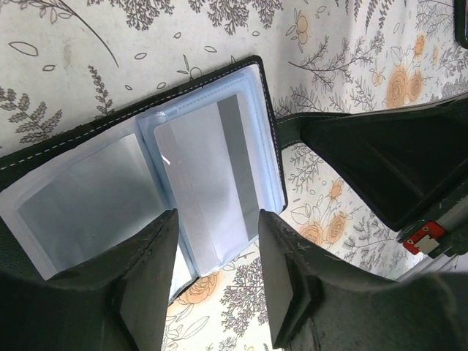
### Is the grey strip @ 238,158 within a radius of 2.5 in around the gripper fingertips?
Yep.

